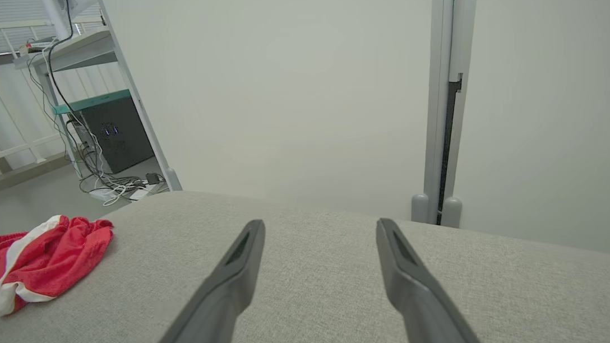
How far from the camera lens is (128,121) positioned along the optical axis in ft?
7.561

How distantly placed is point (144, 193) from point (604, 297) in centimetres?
182.7

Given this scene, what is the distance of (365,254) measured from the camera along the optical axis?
300mm

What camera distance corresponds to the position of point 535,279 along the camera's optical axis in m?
0.236

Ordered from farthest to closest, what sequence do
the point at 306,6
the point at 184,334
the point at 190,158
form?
the point at 190,158 → the point at 306,6 → the point at 184,334

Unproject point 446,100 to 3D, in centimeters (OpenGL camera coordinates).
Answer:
(28.7, 14.5, -56.9)

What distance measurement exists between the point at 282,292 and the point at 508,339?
0.188 metres

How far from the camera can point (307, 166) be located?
81.0cm

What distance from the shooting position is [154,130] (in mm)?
1114

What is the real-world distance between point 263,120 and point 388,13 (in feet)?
1.359

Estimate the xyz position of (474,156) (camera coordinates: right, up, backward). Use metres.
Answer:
(0.354, 0.032, -0.572)

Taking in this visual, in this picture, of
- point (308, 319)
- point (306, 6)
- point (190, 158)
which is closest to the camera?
point (308, 319)

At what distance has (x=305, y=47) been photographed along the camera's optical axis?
26.44 inches

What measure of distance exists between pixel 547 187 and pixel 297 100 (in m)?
0.582

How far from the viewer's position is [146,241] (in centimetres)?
39.7

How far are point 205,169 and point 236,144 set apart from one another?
0.734 ft

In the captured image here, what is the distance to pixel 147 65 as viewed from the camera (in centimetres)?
97.3

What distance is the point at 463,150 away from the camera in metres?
0.579

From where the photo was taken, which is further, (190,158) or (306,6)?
(190,158)

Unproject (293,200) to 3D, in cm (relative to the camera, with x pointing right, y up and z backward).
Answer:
(-3.8, -9.3, -88.6)

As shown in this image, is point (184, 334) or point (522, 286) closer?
point (184, 334)

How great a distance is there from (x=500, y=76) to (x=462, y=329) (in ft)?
1.902

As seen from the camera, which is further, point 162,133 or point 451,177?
point 162,133
